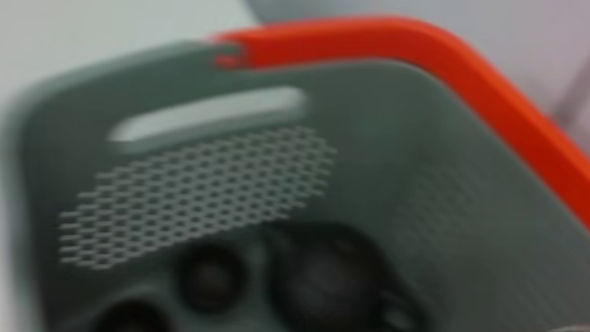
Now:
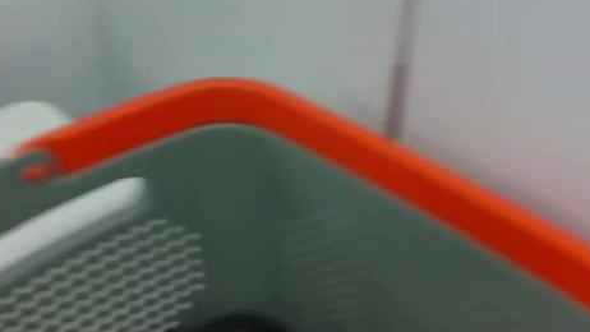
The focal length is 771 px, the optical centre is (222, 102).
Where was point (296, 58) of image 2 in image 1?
[476, 6]
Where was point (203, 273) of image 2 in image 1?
[326, 183]
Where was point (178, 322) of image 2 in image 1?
[288, 215]
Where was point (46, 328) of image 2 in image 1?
[180, 189]
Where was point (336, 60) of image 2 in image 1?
[519, 24]
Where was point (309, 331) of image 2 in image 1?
[405, 264]
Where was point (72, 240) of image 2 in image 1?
[227, 124]
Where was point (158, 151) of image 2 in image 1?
[330, 70]
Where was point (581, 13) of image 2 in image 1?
out of view
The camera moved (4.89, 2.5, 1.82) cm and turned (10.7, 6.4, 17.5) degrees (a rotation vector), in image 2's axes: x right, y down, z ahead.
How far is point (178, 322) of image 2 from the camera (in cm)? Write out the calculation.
In image 1: (288, 215)
Lens distortion: small
With the camera's turn undone = (288, 215) rotated by (-10.7, -6.4, -17.5) degrees = (258, 351)
Disparity in x = 258 - 178 = 80 px
Pixels from centre = 258 - 222 = 36 px
Depth = (focal length · move right - pixels from centre · move ahead) / disparity = (771 · 4.89 - 36 · 1.82) / 80 = (3770.19 - 65.52) / 80 = 3704.67 / 80 = 46.3 cm
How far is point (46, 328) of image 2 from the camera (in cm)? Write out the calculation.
In image 1: (180, 189)
Lens distortion: small
With the camera's turn undone = (180, 189) rotated by (-10.7, -6.4, -17.5) degrees = (143, 362)
Disparity in x = 143 - 46 = 97 px
Pixels from centre = 143 - 222 = -79 px
Depth = (focal length · move right - pixels from centre · move ahead) / disparity = (771 · 4.89 - (-79) · 1.82) / 97 = (3770.19 - (-143.78)) / 97 = 3913.97 / 97 = 40.4 cm
